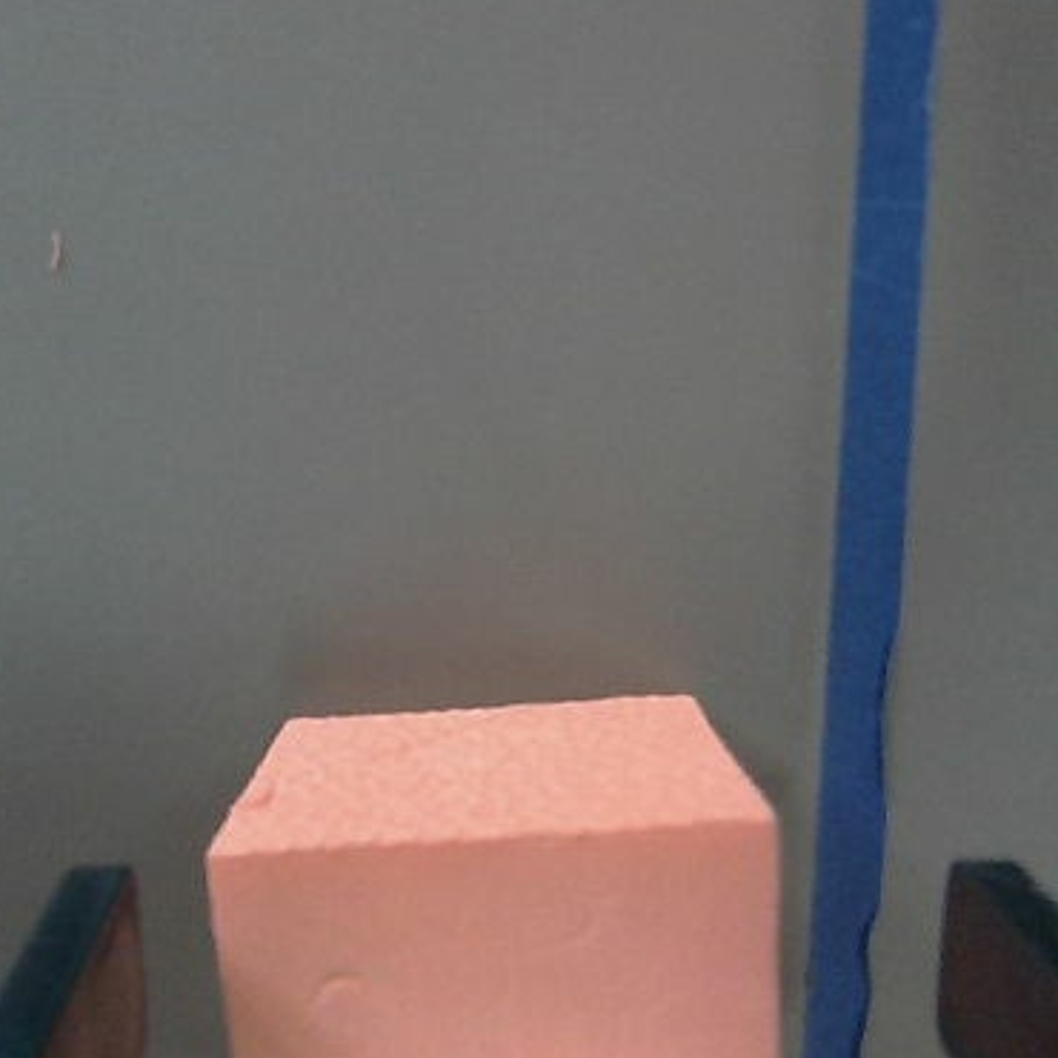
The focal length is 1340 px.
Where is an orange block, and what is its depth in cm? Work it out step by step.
Location: (496, 925)
Opposite edges: (226, 1003), (775, 980)
Size in the image = √((775 - 226)² + (1003 - 980)²) = 549 px
Actual size ≈ 5.5 cm
Distance from the camera = focal length × actual size / size in the image = 1340 × 5.5 / 549 = 13.4 cm
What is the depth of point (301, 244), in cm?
18.6
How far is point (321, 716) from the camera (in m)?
0.194
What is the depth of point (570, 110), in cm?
18.3
